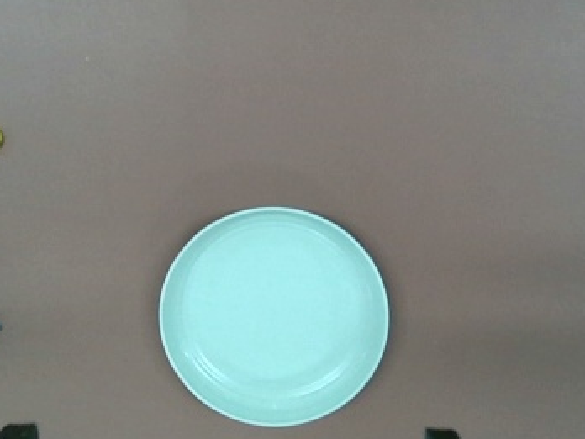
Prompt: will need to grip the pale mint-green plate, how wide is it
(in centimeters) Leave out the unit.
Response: 19.8

